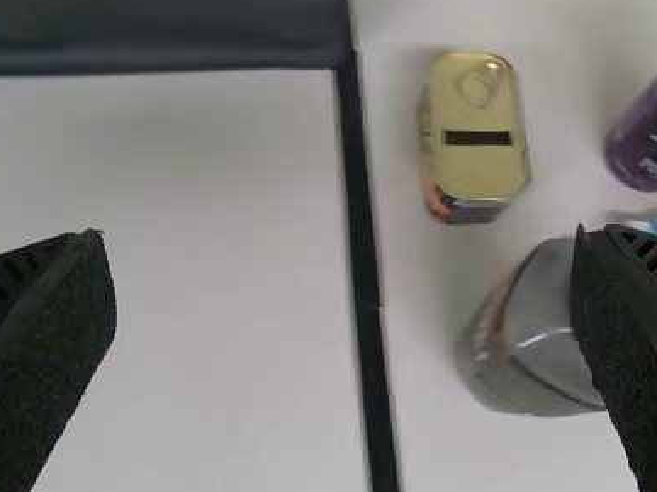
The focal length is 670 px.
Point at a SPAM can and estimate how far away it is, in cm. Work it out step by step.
Location: (474, 158)
Edge pixels: (468, 52), (478, 223)
Span in the image = √((478 - 468)² + (223 - 52)²) = 171 px
Real span ≈ 10.7 cm
Distance = focal length × real span / span in the image = 670 × 10.7 / 171 = 41.9 cm
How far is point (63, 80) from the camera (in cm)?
42.5
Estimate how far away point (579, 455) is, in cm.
38.2
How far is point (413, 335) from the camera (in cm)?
39.5
